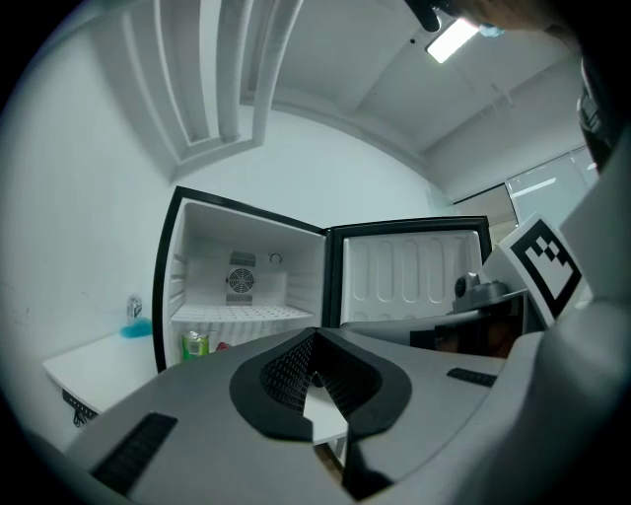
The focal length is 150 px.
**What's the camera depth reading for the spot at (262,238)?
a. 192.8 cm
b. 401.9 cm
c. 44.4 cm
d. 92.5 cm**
c

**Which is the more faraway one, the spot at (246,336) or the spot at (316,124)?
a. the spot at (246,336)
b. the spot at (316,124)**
b

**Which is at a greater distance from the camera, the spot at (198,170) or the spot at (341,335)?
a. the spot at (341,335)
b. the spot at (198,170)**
b

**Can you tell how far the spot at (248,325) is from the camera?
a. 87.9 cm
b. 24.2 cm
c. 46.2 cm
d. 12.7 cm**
c

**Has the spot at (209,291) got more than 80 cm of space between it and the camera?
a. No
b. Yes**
a

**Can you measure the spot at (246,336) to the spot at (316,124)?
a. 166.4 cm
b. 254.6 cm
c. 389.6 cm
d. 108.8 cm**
a

